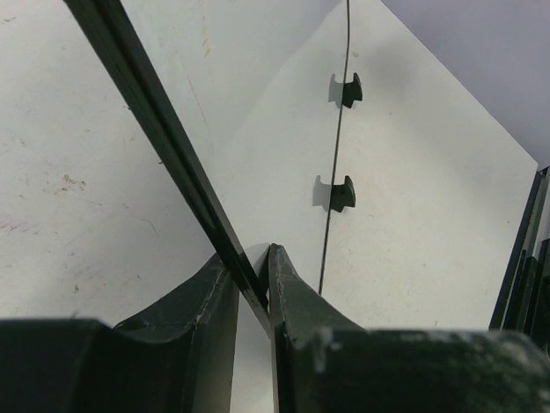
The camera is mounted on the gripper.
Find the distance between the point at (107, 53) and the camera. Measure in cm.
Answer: Close to 6.4 centimeters.
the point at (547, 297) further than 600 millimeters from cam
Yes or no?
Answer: No.
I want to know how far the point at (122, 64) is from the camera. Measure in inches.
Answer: Approximately 2.6 inches.
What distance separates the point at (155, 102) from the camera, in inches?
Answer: 2.8 inches from the camera.
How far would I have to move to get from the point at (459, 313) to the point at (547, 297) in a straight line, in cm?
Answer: Best guess: 15.1 centimeters.
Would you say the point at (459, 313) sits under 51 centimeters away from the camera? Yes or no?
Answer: Yes.
